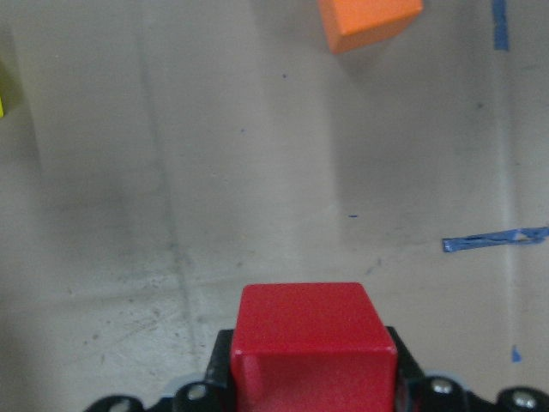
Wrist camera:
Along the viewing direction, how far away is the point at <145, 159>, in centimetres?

29 centimetres

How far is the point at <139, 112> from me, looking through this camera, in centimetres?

29 centimetres

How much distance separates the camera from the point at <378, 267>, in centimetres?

30 centimetres

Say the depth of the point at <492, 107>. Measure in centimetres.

28 centimetres

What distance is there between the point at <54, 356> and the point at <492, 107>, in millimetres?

384 millimetres

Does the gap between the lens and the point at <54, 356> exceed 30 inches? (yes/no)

no

